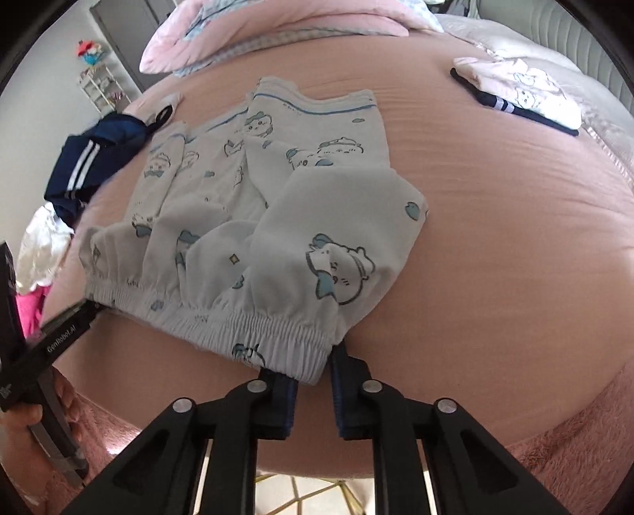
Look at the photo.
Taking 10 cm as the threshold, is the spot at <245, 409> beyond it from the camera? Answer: no
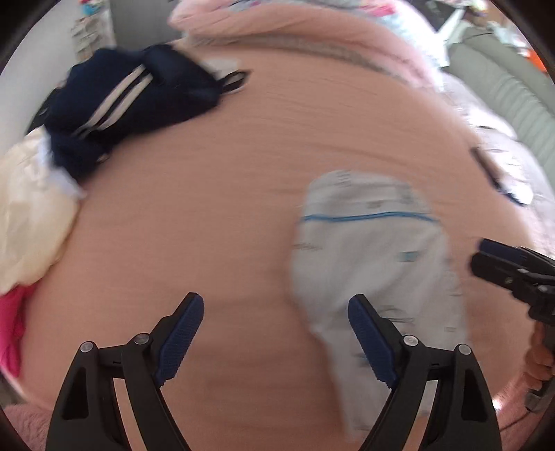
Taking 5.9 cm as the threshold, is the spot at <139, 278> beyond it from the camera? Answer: yes
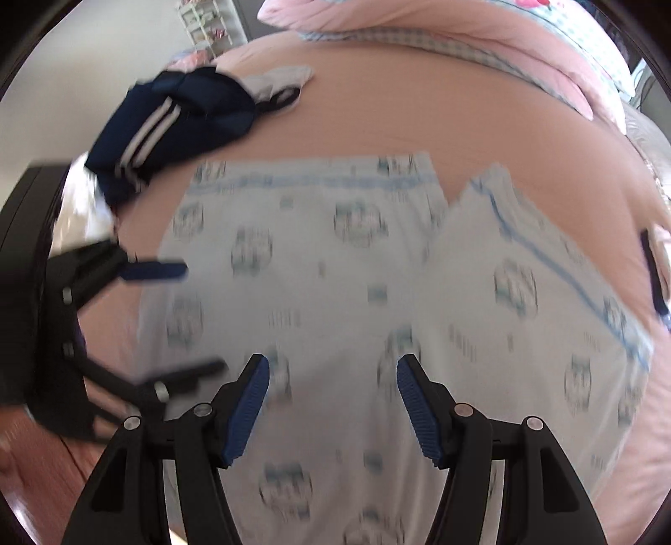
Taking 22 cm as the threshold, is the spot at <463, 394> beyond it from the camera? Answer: no
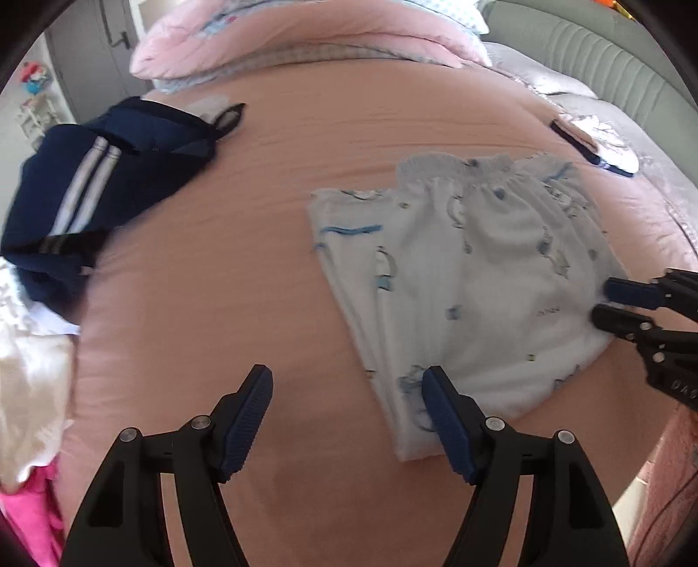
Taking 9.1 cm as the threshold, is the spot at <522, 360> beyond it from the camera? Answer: yes
